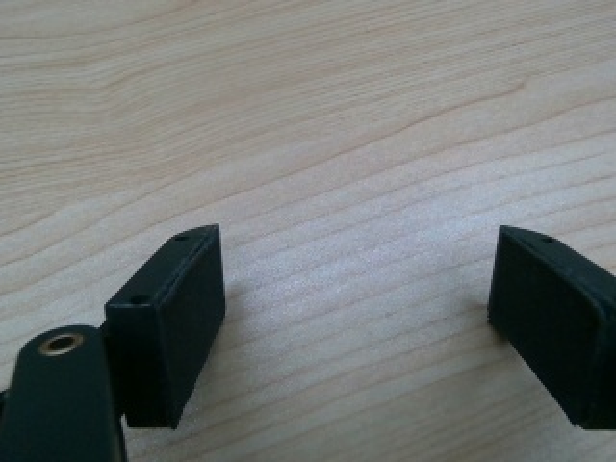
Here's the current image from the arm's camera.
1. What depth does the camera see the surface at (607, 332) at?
6.1 centimeters
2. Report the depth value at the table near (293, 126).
13.6 centimeters
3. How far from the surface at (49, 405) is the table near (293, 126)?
10.5 centimeters
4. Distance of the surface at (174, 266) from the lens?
7.3 centimeters
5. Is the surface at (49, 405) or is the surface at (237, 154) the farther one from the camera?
The surface at (237, 154)
